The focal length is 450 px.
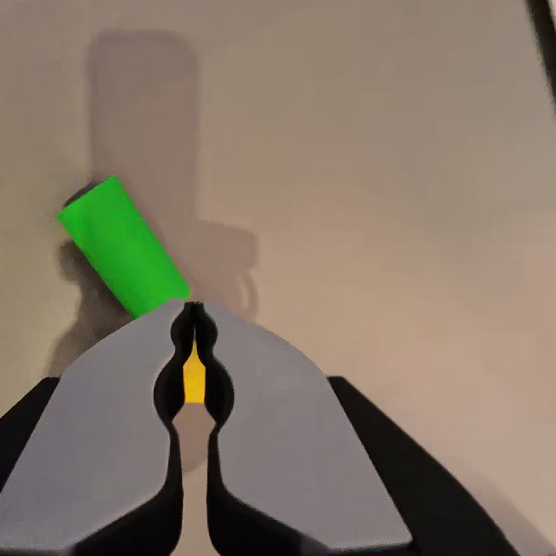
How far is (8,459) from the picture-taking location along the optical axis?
0.221ft

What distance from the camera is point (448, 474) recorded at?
78 mm

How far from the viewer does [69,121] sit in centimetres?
20.4

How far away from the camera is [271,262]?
9.49 inches

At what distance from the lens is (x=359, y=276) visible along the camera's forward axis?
25.8cm

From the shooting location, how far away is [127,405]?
8.3 cm

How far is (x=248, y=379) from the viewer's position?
0.09 metres

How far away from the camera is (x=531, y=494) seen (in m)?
0.31
